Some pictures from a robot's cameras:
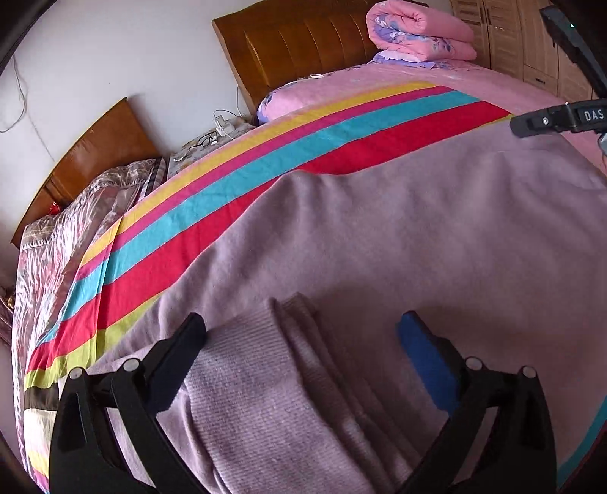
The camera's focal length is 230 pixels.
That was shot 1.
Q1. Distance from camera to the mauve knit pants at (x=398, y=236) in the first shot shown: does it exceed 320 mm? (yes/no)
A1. No

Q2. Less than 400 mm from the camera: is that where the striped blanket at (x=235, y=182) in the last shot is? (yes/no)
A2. Yes

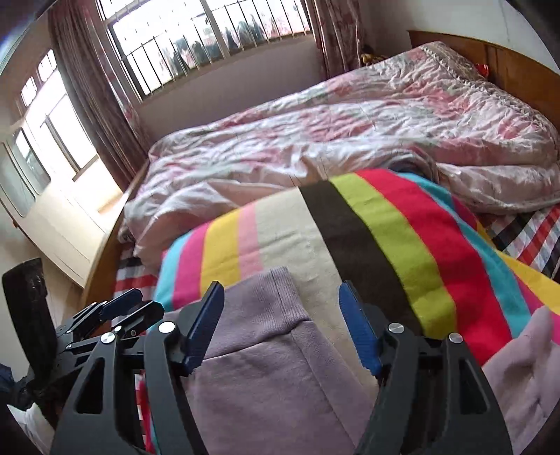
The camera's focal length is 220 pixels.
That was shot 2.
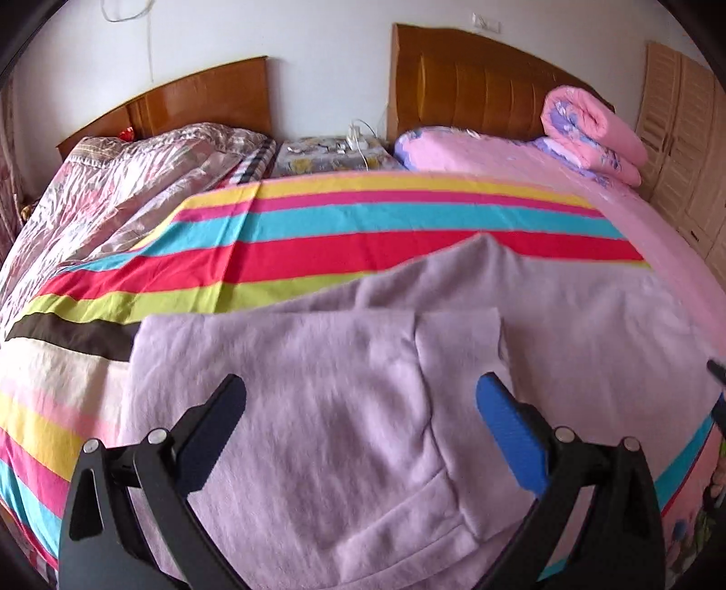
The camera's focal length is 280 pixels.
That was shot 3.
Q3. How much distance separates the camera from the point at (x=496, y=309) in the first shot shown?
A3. ~87 mm

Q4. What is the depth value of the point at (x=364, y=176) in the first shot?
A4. ~178 mm

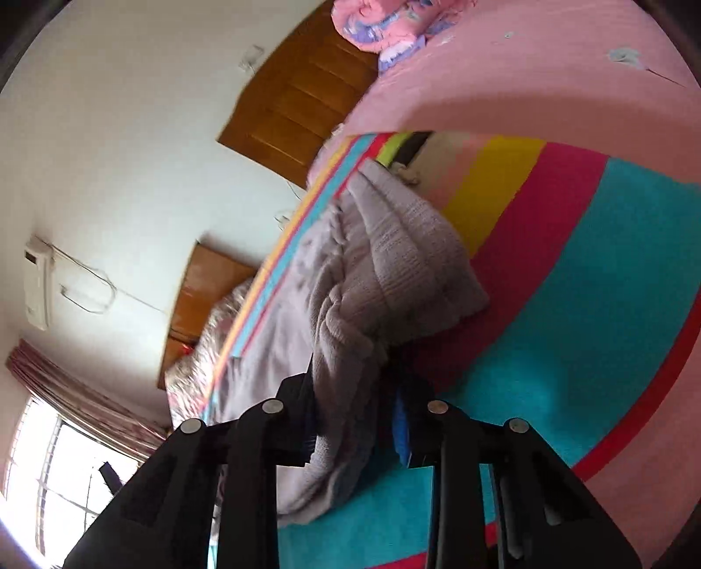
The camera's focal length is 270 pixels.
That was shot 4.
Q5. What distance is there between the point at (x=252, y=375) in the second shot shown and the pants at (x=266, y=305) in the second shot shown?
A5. ~60 mm

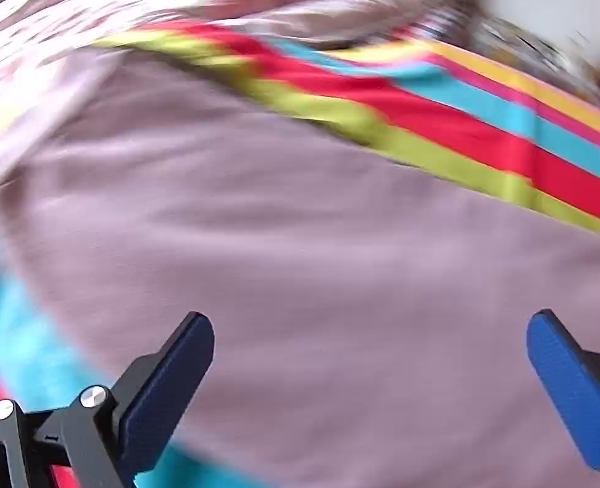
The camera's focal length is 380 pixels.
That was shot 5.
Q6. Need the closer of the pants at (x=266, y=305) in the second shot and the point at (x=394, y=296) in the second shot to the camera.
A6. The point at (x=394, y=296) in the second shot

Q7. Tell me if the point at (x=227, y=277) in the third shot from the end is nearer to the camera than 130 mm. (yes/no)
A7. No

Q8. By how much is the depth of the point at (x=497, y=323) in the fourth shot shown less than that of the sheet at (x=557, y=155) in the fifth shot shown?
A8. 167 mm

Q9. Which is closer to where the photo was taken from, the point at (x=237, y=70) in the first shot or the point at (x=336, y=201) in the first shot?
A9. The point at (x=336, y=201) in the first shot

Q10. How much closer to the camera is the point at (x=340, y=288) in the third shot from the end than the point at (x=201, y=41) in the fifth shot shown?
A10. 83 mm

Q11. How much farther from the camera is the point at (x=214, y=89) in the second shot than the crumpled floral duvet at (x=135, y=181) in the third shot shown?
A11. 584 mm

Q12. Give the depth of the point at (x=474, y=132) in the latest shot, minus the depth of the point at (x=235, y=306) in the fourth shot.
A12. -1271 mm

